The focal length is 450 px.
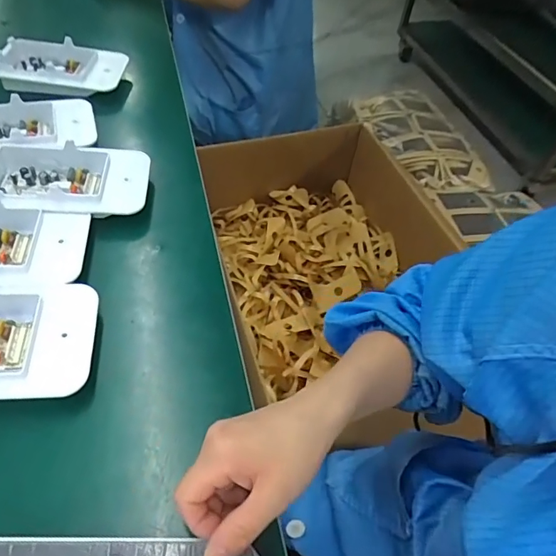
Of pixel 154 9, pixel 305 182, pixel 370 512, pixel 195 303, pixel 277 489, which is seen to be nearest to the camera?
pixel 277 489

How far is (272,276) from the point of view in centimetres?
96.1

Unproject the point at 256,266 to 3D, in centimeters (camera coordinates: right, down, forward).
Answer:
(-4.8, -2.6, 95.5)

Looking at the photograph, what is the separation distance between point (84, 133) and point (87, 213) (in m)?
0.153

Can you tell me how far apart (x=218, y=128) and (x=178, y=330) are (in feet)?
2.449

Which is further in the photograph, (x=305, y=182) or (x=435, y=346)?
(x=305, y=182)

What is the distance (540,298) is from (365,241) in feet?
2.564

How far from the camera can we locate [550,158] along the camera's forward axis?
5.699ft

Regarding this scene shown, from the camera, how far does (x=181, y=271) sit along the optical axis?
43.5cm

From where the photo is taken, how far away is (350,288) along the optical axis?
0.894 metres

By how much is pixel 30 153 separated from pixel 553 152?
1818 mm

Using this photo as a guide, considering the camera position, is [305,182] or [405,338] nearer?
[405,338]

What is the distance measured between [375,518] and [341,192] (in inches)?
32.81

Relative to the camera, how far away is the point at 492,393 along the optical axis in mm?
280

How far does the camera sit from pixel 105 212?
17.65 inches

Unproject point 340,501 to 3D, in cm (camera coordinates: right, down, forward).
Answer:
(6.5, 23.9, 50.2)

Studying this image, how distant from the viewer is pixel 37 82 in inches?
22.91

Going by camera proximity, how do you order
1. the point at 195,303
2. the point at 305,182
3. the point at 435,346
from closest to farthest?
the point at 435,346
the point at 195,303
the point at 305,182

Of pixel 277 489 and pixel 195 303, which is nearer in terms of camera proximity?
pixel 277 489

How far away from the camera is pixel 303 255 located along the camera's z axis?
972mm

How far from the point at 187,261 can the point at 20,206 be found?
17.4cm

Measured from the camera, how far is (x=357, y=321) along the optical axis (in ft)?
1.297

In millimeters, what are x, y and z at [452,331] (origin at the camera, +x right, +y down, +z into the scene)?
(124, 38, 339)
